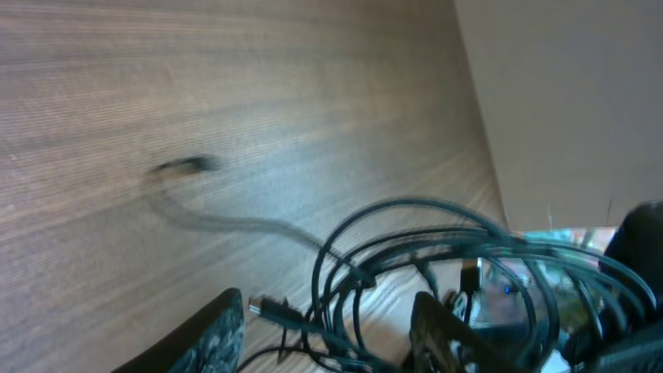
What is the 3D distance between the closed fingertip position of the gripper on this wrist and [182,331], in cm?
4.1

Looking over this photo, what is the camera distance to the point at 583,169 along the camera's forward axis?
0.763m

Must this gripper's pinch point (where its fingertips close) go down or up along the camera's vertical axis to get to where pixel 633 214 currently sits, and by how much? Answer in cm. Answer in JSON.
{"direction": "up", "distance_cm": 1.9}

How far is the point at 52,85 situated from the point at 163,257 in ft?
0.489

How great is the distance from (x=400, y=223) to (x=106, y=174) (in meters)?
0.401

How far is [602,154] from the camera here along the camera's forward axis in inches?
28.91

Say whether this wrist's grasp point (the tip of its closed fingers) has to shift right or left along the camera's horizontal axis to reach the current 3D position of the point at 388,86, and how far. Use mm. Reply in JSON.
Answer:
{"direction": "right", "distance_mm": 95}

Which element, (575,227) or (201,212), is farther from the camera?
(575,227)

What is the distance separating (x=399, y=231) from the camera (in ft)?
1.731

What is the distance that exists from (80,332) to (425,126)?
57.4 cm

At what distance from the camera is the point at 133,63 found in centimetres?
27.8

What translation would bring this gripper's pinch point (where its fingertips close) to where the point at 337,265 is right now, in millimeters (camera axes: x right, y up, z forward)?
(7, -64, 323)

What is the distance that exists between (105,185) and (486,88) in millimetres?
850

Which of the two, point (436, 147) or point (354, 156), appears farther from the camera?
point (436, 147)

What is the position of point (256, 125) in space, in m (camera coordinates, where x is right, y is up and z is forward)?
(-0.081, 0.066, 0.359)

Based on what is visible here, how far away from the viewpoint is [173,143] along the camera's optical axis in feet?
0.965

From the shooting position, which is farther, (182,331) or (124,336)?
(124,336)

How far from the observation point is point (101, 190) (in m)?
0.251

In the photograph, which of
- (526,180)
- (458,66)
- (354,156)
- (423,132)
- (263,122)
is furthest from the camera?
(526,180)

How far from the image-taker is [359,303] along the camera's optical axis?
443 millimetres

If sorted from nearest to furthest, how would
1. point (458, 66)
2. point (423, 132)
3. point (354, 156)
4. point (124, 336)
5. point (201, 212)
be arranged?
point (124, 336) → point (201, 212) → point (354, 156) → point (423, 132) → point (458, 66)

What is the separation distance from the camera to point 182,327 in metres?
0.068

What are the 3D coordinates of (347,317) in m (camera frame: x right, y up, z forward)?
(0.019, -0.163, 0.421)

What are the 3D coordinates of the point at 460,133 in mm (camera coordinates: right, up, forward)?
(287, 121, 750)

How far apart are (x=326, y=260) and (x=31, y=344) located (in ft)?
0.886

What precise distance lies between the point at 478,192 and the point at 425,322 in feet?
2.505

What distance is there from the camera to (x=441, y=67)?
2.361ft
